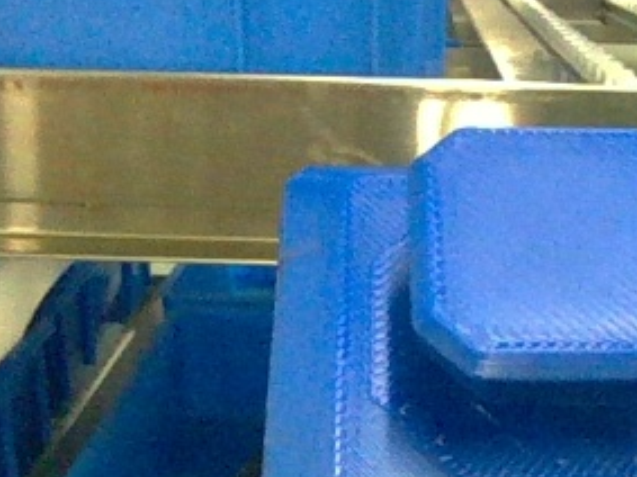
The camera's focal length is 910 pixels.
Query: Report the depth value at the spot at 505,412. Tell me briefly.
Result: I'd estimate 6.3 cm.
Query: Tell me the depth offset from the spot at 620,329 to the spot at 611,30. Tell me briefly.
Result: About 113.2 cm.
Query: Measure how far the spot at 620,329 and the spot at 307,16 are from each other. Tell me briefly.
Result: roughly 40.7 cm
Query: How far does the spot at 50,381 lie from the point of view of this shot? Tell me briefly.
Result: Maybe 114.4 cm.
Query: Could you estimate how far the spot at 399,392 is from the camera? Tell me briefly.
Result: About 6.6 cm from the camera.
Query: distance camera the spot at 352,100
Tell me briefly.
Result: Roughly 42.6 cm from the viewpoint.
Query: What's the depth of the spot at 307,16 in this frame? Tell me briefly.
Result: 44.8 cm, roughly.
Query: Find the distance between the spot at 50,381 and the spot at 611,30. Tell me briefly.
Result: About 84.5 cm apart.
